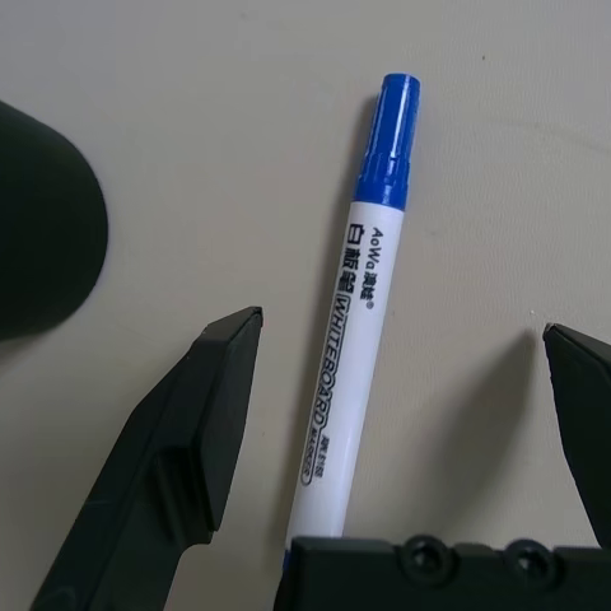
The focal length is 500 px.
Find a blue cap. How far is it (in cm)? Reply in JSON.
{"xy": [383, 175], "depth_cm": 12.5}
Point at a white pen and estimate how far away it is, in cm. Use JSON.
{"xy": [378, 206], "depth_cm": 12.6}
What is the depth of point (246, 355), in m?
0.112
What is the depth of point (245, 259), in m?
0.140
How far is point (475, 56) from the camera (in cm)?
13.3
